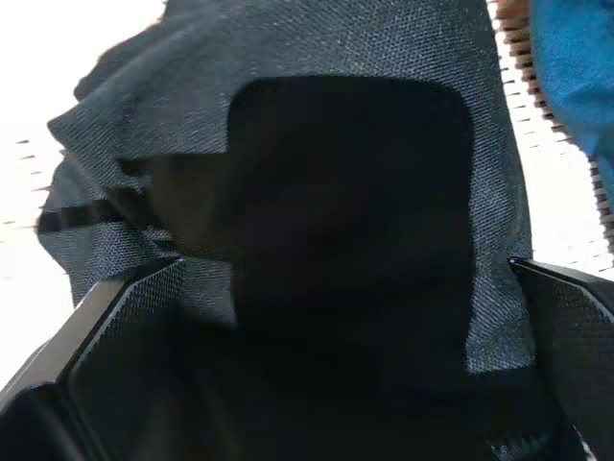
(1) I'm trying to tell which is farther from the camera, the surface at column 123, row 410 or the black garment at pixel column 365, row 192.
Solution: The black garment at pixel column 365, row 192 lies farther out.
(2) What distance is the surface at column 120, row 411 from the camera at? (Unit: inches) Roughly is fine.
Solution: Roughly 3in from the viewpoint.
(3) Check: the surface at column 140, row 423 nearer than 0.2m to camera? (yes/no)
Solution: yes
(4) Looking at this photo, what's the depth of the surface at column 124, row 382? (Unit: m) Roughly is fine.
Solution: 0.08m.
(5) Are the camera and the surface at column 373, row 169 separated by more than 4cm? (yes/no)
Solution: yes
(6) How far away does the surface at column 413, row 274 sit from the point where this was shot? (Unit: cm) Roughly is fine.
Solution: I'd estimate 10cm.
